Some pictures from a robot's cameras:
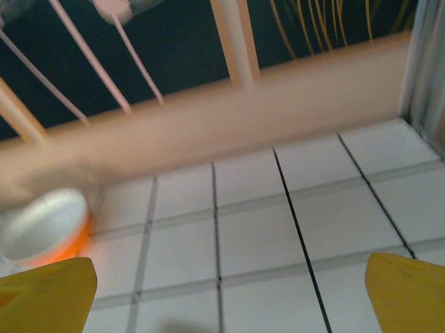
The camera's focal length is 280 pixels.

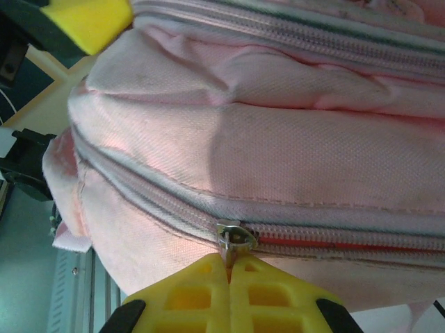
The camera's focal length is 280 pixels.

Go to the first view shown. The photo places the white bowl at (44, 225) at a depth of 0.403 m.
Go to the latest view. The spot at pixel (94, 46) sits 0.146 m from the camera.
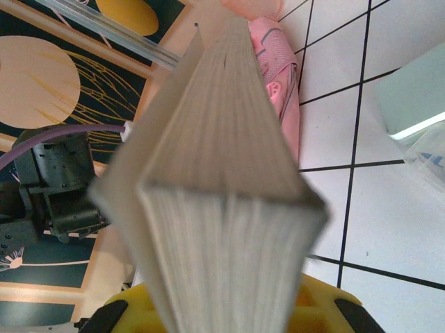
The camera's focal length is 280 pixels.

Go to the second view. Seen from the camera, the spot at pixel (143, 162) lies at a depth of 0.108 m.
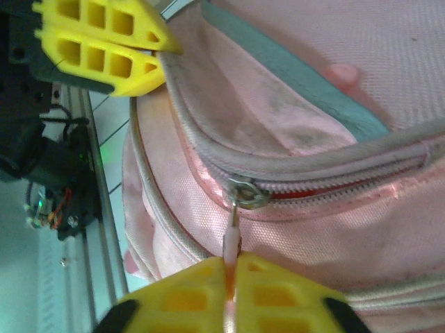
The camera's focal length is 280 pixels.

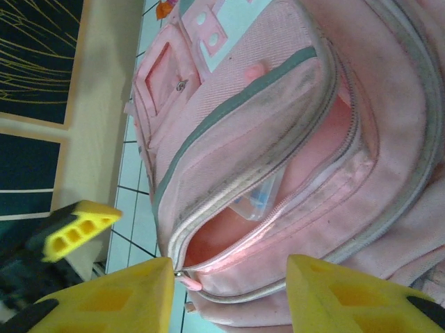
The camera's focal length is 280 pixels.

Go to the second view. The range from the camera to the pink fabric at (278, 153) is 0.090 m.
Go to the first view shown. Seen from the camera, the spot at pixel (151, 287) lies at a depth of 0.320 m.
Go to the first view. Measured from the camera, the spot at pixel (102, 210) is 0.437 m away.
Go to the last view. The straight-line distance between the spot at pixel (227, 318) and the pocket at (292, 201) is 0.120 m.
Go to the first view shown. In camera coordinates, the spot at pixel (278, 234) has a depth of 0.327 m.
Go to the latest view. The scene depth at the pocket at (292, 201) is 0.178 m.
